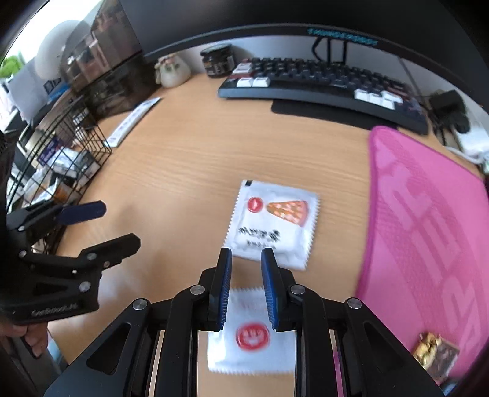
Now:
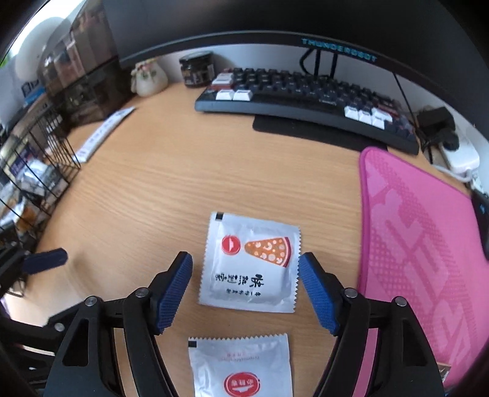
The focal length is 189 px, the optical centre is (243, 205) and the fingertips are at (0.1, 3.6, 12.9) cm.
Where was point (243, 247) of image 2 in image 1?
[265, 207]
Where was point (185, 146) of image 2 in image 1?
[210, 128]
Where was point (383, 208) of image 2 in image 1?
[391, 179]
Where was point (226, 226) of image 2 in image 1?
[253, 191]
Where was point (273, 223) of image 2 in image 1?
[292, 189]
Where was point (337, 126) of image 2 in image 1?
[349, 107]
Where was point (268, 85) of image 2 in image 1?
[284, 72]
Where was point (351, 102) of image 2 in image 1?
[361, 85]
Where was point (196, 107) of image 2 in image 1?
[219, 94]
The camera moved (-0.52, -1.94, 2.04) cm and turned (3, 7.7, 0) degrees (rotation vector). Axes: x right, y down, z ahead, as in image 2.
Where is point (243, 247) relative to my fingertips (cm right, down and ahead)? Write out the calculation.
In image 1: (265, 207)
Lens distortion: small
Corrected for the turn = (265, 207) rotated by (-3, -7.7, 0) degrees = (240, 217)
Disparity in y = 217 − 247 = -30 px
Pixels from centre = 217 − 205 = 12 px
Depth = (focal length × move down − pixels from centre × move ahead) / disparity = (189 × (-1.94) − 12 × 2.04) / (-30) = (-366.66 − 24.48) / (-30) = -391.14 / (-30) = 13.0 cm
Right of the camera = (x − centre x) × depth / focal length = (243 − 243) × 13.0 / 189 = 0.0 cm
Down from the camera = (y − centre y) × depth / focal length = (247 − 205) × 13.0 / 189 = 2.9 cm
From the fingertips = (right, down, depth) − fingertips = (0.0, 2.9, 13.0) − (0.1, 3.6, 12.9) = (-0.1, -0.7, 0.1) cm
Between the fingers? yes
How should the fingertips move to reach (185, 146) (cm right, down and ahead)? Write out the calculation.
In image 1: (210, 128)
Lens distortion: small
Corrected for the turn = (210, 128) rotated by (-3, -7.7, 0) degrees = (184, 137)
Disparity in y = 137 − 146 = -9 px, too small to triangulate
Depth ≈ 19.8 cm
Right of the camera ≈ -6.5 cm
Down from the camera ≈ -6.6 cm
From the fingertips = (right, down, depth) − fingertips = (-6.5, -6.6, 19.8) − (0.1, 3.6, 12.9) = (-6.6, -10.2, 6.9) cm
Between the fingers? no
